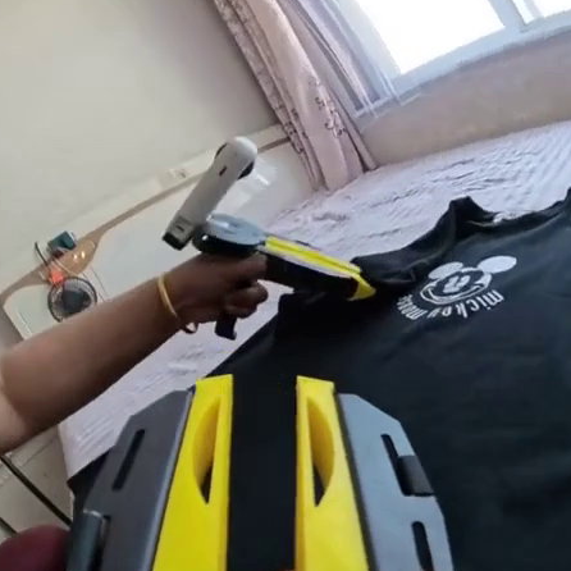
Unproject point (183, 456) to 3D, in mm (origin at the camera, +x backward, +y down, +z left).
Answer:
(-76, 40, 24)

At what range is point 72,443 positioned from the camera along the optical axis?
1.715 ft

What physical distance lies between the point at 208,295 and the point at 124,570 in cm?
32.4

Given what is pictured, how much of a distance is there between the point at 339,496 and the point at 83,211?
5.963 ft

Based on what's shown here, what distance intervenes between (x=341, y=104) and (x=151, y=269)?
1.36 meters

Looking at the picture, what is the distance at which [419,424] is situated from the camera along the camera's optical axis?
212 millimetres

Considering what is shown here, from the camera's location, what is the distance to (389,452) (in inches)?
3.26

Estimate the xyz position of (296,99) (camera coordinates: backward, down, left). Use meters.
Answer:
(-1.918, -1.036, -0.069)

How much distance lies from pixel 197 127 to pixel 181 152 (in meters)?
0.19

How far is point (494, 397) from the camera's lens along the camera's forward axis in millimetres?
200

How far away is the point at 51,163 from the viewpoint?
4.928 feet

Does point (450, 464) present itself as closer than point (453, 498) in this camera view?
No

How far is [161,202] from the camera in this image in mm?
1697

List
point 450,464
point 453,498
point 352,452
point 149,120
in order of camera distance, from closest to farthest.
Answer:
point 352,452, point 453,498, point 450,464, point 149,120

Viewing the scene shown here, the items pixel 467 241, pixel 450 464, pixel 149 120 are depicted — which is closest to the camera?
pixel 450 464

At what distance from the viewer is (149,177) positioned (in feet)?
5.69

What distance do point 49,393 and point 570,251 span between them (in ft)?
1.81

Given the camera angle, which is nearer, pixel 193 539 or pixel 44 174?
pixel 193 539

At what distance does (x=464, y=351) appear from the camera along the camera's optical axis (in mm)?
259

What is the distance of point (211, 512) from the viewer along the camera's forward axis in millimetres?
62

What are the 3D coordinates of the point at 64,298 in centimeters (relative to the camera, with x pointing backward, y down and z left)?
(-104.9, 0.9, 71.4)

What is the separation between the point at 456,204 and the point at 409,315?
0.879ft
